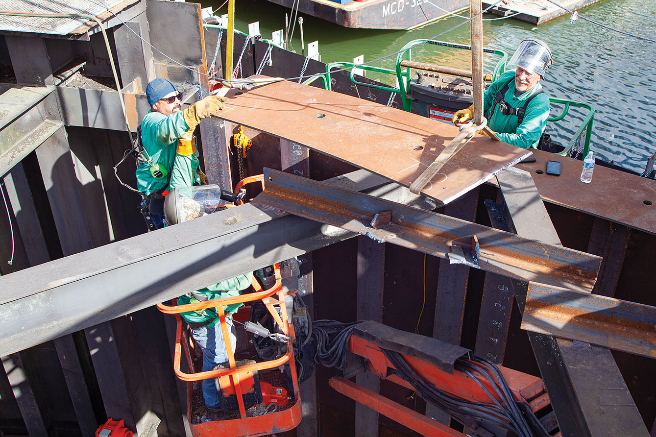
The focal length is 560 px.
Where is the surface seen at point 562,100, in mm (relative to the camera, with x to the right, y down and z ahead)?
(3118, -1569, 7357)

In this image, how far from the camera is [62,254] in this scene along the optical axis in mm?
6435

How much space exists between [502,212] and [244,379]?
2.91 m

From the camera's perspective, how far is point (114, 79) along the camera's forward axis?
5982 millimetres

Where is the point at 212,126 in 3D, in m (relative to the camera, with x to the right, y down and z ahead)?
(-1.17, -0.93, 5.66)

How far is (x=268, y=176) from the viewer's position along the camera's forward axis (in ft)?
13.7

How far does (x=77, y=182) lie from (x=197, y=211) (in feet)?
6.75

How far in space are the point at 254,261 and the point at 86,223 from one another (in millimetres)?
2868

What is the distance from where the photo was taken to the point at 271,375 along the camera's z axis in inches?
232

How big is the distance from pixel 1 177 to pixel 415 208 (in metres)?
3.90

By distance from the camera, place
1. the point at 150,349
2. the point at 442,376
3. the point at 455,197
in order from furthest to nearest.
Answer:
the point at 150,349
the point at 442,376
the point at 455,197

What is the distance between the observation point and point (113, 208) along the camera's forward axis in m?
6.41

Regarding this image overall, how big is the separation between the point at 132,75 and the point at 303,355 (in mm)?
3506

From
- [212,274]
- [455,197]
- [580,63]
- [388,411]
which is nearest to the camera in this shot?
[455,197]

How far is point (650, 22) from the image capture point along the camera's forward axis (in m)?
20.7

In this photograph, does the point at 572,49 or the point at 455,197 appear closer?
the point at 455,197

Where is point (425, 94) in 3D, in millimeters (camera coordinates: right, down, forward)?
(1333, -1682, 7547)

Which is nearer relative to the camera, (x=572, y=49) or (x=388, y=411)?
(x=388, y=411)

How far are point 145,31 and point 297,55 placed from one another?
4.49 m

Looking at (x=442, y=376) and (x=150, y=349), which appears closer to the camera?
(x=442, y=376)

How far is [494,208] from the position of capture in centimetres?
450

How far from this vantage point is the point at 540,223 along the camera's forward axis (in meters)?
3.76

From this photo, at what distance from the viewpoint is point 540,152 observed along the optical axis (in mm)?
5271
